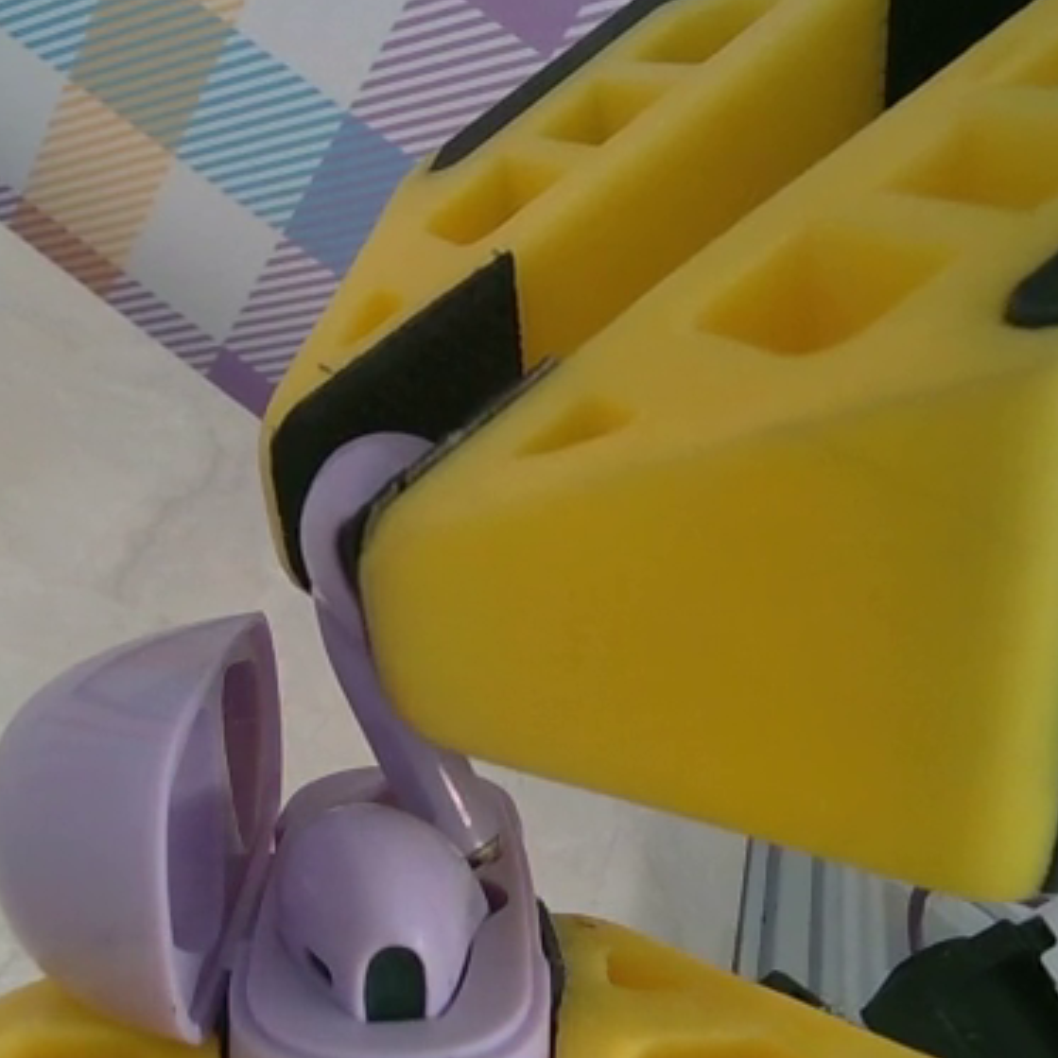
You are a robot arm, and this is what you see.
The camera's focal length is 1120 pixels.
Question: Of the two objects the seated earbud seen at (381, 903) and the lid seen at (134, 781), which is shorter lengthwise in real life?
Answer: the seated earbud

Question: Please say whether the lid seen at (134, 781) appears left or right of the seated earbud seen at (381, 903) in the photo.
Answer: left

